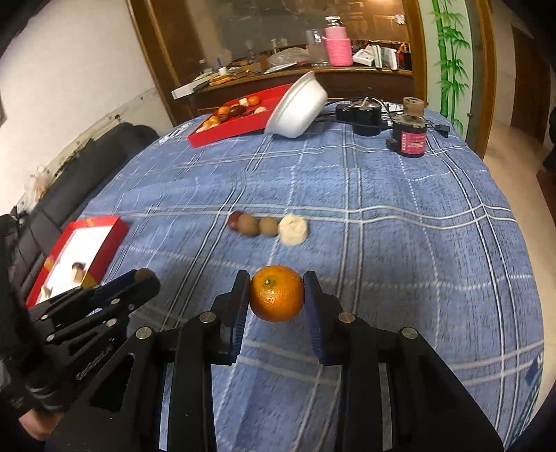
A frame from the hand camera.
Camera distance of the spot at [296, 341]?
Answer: Roughly 5.7 in from the viewpoint.
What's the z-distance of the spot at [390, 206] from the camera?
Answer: The camera is 8.2 in from the spot at [390, 206].
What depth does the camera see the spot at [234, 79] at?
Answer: Its depth is about 30.9 in.
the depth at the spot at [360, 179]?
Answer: The camera is 9.5 in from the spot at [360, 179].
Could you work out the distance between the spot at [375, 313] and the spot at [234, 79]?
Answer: Somewhere around 39.7 in.
